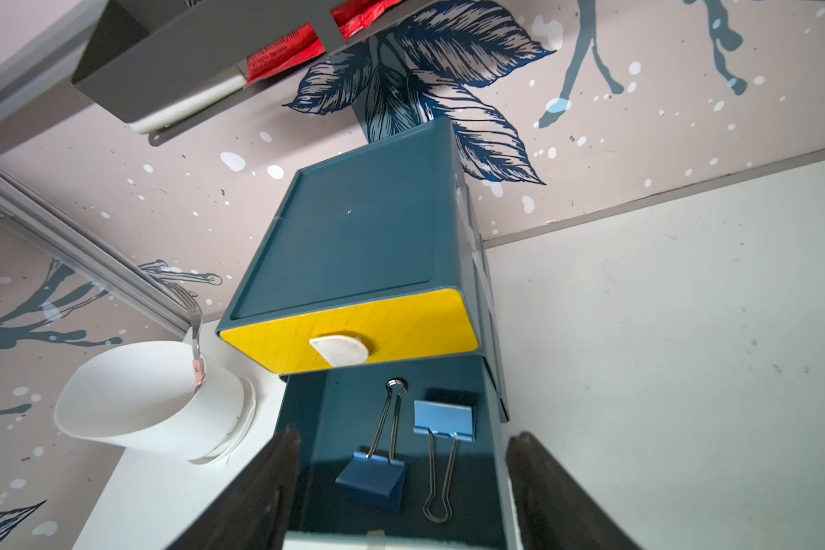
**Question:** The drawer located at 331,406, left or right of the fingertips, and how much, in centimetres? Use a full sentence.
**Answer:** The horizontal offset in the image from the tool tip to the drawer located at 331,406 is 7.2 cm left.

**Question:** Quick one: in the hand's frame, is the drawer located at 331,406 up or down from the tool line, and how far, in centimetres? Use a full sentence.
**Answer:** For the arm to point straight at the drawer located at 331,406, its up/down shift in the tool frame is 17.4 cm down.

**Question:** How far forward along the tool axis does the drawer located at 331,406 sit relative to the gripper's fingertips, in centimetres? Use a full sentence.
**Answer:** Measured along the approach axis, the fingertips are short of the drawer located at 331,406 by 16.6 cm.

